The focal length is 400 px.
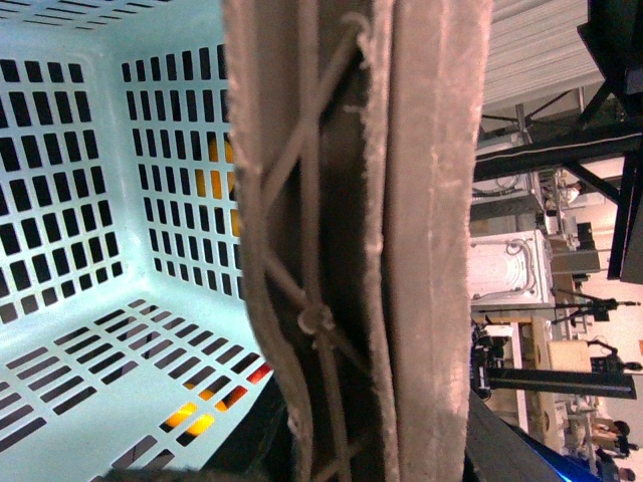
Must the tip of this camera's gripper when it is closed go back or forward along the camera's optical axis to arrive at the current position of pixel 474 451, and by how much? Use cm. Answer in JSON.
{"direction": "back", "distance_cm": 2.3}

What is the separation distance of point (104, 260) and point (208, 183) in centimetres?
11.7

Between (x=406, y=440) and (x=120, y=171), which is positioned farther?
(x=120, y=171)

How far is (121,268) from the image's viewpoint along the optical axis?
348 mm

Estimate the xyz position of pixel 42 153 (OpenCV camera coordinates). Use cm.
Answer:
(-19.9, -6.7, 28.4)

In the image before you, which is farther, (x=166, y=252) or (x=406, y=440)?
(x=166, y=252)

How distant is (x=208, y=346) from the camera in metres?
0.304

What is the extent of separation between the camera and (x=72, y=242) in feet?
1.030

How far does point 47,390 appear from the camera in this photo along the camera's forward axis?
26.2 centimetres

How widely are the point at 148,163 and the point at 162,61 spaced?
80 millimetres

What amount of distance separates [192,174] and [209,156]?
0.024m

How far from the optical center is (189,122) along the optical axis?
0.292 meters

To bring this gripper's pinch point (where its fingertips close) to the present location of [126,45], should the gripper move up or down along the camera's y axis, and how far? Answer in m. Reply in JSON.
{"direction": "up", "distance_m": 0.162}

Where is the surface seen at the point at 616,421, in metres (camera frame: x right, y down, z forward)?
(0.055, 0.033, 0.074)

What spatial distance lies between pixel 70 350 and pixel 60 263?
0.222 ft

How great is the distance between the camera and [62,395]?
0.260 metres

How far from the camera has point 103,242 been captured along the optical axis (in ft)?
1.094

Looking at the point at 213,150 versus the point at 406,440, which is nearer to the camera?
the point at 406,440

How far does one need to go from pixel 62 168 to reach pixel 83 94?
56 mm

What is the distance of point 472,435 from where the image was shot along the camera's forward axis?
0.267 ft

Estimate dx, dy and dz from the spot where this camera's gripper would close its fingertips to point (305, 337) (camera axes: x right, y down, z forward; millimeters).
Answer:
(-12, -3, -22)

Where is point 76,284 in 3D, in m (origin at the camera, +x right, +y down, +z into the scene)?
(-0.198, 0.031, 0.322)

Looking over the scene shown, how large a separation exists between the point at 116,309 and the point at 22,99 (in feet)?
0.555

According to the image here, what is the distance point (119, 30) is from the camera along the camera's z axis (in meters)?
0.268

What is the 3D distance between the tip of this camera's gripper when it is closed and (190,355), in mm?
228
